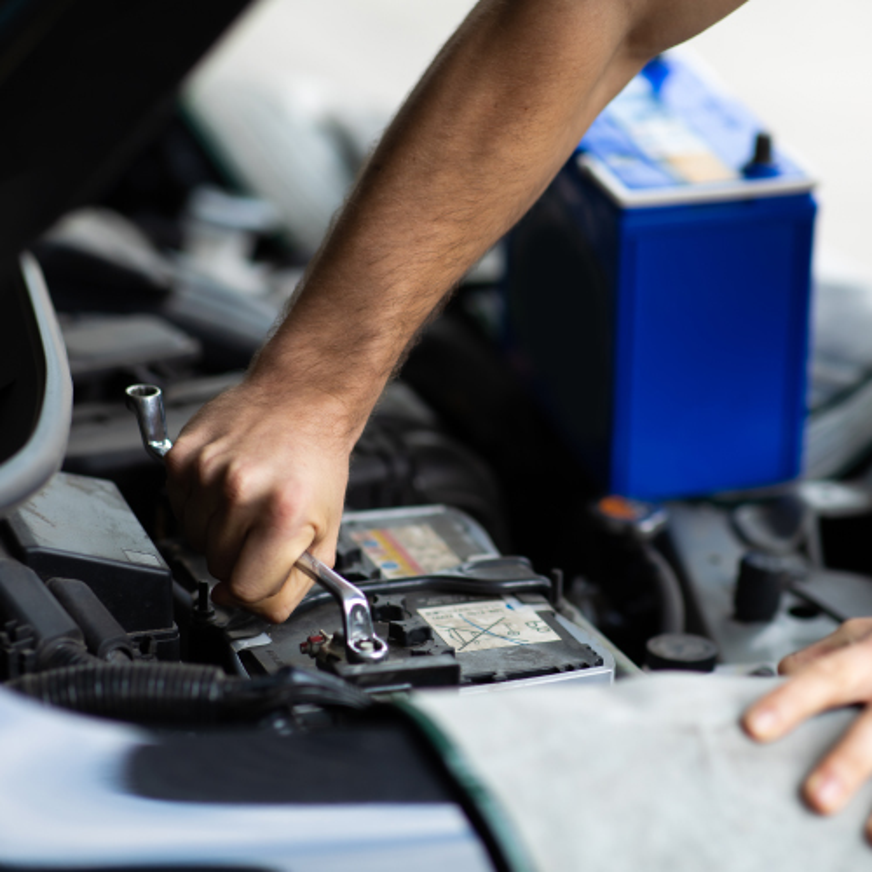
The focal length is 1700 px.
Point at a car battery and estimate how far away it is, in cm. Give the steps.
Pixel: (670, 292)
Edge pixels: (663, 58), (674, 494)
Size in the image = sqrt((674 - 663)^2 + (494 - 58)^2) = 436 px
Real size ≈ 31.7 cm
Depth = focal length * real size / size in the image = 1700 * 31.7 / 436 = 123.6 cm
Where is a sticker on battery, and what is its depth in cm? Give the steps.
Pixel: (487, 625)
Edge pixels: (421, 616), (558, 637)
Size in the image = sqrt((558 - 421)^2 + (637 - 616)^2) = 139 px
Real size ≈ 7.3 cm
Depth = focal length * real size / size in the image = 1700 * 7.3 / 139 = 89.3 cm
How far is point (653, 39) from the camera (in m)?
0.974
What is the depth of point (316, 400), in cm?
89.1
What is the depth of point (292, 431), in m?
0.873
